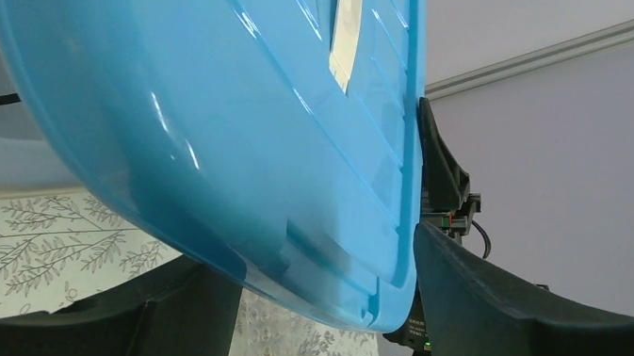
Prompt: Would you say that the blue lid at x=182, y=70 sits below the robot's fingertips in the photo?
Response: No.

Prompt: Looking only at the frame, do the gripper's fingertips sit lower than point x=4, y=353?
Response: No.

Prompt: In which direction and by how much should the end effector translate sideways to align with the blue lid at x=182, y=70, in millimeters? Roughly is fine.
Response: Best guess: 37 millimeters left.

